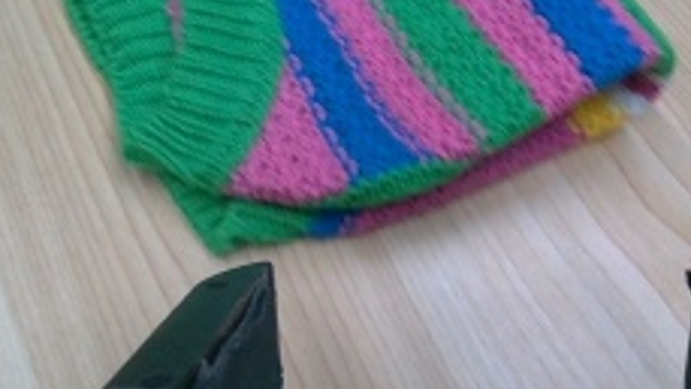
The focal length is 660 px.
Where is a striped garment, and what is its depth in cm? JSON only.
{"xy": [357, 49], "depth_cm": 15.5}
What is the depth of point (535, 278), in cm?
15.9
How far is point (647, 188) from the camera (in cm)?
17.6
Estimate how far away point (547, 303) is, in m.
0.16
